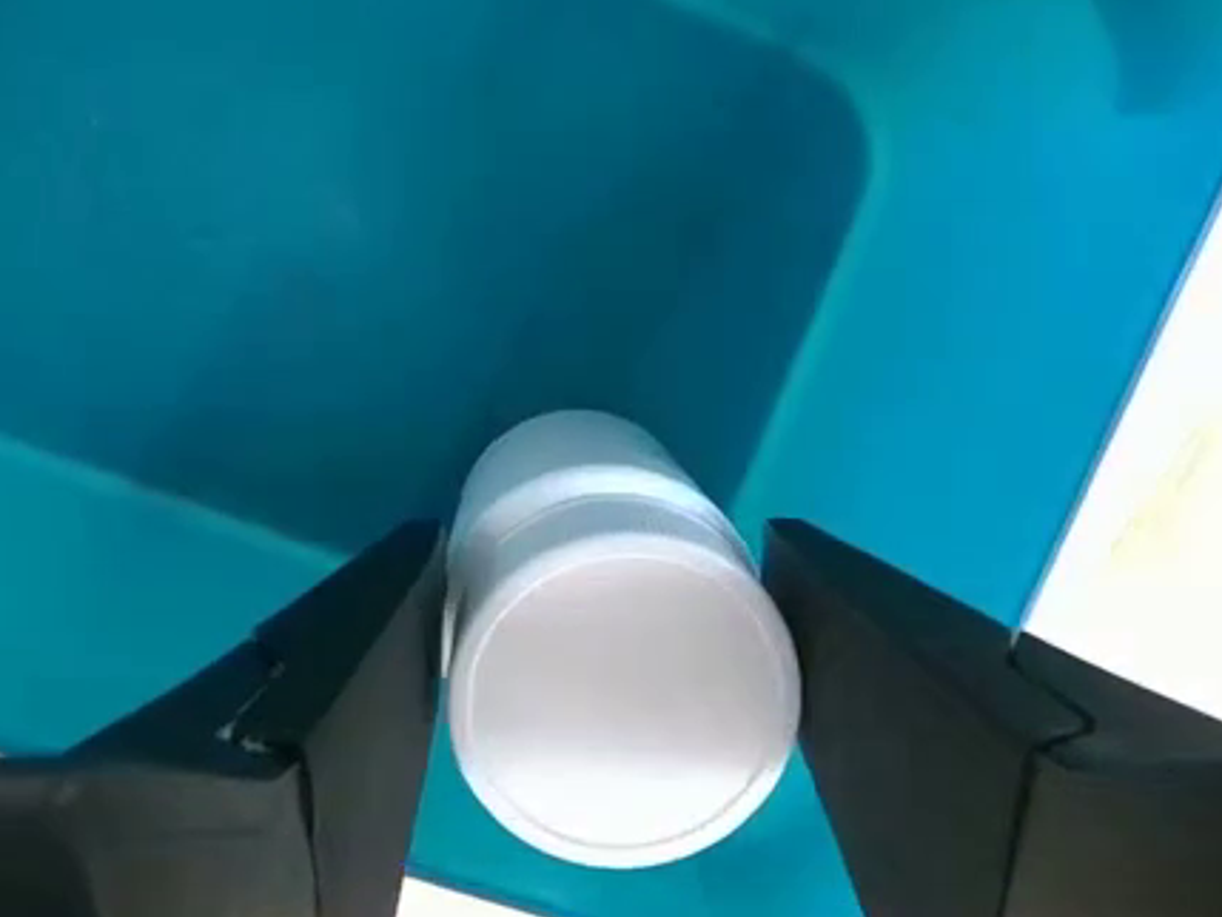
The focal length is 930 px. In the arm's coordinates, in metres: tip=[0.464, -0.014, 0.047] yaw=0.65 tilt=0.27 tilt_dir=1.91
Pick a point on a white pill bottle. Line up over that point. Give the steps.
White pill bottle: at (613, 656)
Going straight down, the gripper lands at: (626, 570)
Gap right in the image ~ -0.005 m
Gap up in the image ~ -0.002 m
Image right, in the arm's axes = (cos(yaw), sin(yaw)) = (cos(0.65), sin(0.65)) = (0.796, 0.605)
Image up, in the arm's axes = (-sin(yaw), cos(yaw)) = (-0.605, 0.796)
Move = gap right * image right + gap up * image up = -0.005 * (0.796, 0.605) + (-0.002) * (-0.605, 0.796) = (-0.003, -0.005) m
Goal = tip + move = (0.464, -0.014) + (-0.003, -0.005) = (0.461, -0.019) m
Length of the move = sqrt((-0.003)**2 + (-0.005)**2) = 0.006 m
Already lined up (within 0.02 m)? 0.006 < 0.02, so yes
